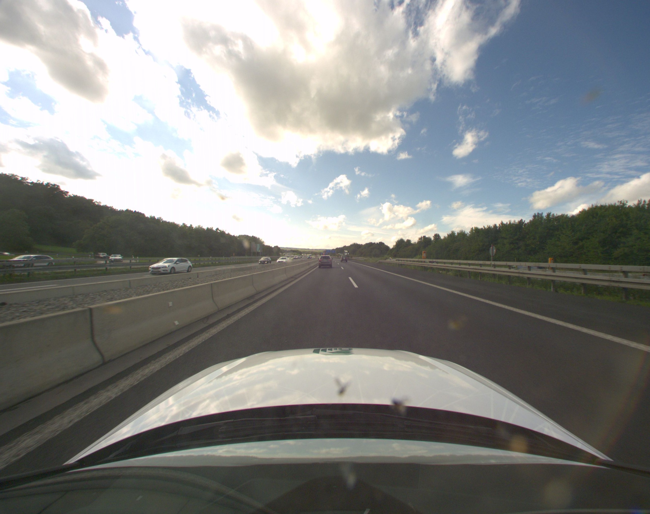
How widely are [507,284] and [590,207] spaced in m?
56.0

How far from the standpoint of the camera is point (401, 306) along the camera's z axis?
7282 millimetres

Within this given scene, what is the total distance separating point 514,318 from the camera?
18.9ft

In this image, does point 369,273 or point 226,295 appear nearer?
point 226,295

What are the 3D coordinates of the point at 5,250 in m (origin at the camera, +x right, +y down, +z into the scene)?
(-105.52, -1.62, 79.23)

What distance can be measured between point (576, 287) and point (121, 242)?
9232 cm

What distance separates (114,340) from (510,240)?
7194 centimetres

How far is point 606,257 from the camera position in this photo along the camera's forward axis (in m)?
41.8

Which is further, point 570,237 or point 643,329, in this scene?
point 570,237

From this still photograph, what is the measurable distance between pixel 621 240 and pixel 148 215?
358ft

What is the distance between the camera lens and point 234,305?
7963 mm

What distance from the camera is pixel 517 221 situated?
59.2m

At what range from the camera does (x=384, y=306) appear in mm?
7317

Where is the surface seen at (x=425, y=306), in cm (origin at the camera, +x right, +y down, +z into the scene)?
(287, 150, 725)

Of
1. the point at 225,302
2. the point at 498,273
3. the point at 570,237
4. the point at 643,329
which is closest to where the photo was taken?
the point at 643,329

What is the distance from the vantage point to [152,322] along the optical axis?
15.7 ft

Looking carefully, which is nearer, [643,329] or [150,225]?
[643,329]

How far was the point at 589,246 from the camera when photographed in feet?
143

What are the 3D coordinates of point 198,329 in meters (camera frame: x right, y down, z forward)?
(-2.84, 1.59, 5.28)

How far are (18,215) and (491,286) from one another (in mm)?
129655

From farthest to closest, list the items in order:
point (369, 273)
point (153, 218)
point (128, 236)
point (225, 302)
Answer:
point (153, 218)
point (128, 236)
point (369, 273)
point (225, 302)

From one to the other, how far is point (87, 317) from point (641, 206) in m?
68.5

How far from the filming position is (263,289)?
11.6 metres
